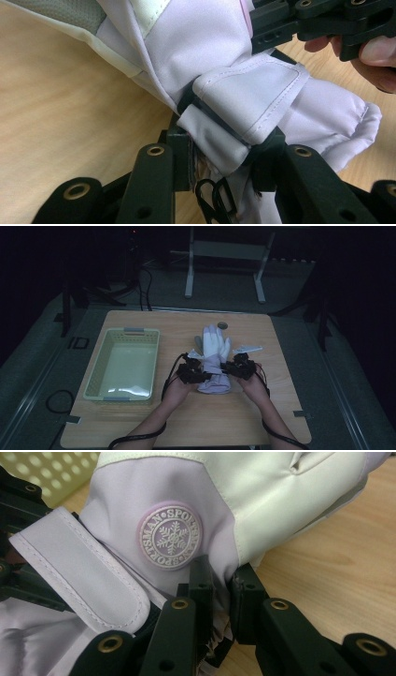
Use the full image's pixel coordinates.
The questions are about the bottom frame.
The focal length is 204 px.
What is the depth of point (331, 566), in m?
0.167
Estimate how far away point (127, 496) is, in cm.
7.8
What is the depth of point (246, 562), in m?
0.095
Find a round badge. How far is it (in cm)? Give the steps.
Position in the image: (171, 535)
Opposite edges: (148, 557), (193, 513)
Size in pixels = sqrt((193 - 148)**2 + (557 - 513)**2) = 63 px
True size ~ 2.6 cm
Distance from the camera = focal length * true size / size in pixels = 204 * 2.6 / 63 = 8.4 cm
